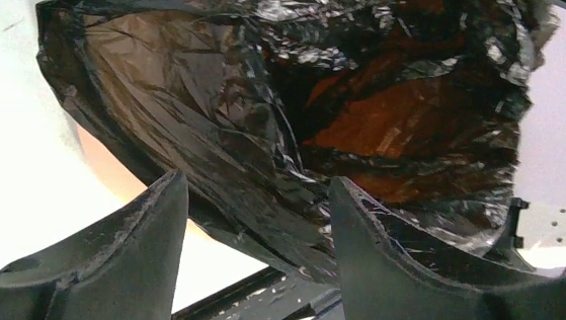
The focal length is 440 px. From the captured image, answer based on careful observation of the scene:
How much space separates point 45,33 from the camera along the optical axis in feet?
0.479

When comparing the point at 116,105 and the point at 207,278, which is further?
the point at 207,278

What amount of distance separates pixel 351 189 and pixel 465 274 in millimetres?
58

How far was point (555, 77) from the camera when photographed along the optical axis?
29.30 inches

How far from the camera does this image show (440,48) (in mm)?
288

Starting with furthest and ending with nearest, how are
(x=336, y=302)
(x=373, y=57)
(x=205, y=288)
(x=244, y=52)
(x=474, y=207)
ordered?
(x=336, y=302), (x=205, y=288), (x=373, y=57), (x=474, y=207), (x=244, y=52)

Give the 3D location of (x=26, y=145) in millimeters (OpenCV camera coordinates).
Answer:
(-192, -11, 315)

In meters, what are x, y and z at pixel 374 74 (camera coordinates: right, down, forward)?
(0.066, -0.063, 0.317)

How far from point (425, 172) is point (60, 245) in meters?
0.233

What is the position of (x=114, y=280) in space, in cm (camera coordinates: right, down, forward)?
(-3.0, 2.1, 7.7)

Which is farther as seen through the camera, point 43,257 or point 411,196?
point 411,196

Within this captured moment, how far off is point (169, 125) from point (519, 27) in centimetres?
21.3

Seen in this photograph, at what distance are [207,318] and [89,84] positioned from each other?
0.308m

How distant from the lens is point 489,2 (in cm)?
25.0

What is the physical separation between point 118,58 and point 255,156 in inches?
2.36

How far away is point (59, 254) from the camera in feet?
0.264

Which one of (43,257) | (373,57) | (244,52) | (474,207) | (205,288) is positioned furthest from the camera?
(205,288)

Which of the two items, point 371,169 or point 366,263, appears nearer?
point 366,263

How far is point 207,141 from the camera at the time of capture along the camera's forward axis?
0.494 feet

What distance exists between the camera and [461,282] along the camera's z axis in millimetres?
64

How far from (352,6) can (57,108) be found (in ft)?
0.876

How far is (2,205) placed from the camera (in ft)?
0.994

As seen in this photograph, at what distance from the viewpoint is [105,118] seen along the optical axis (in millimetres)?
158
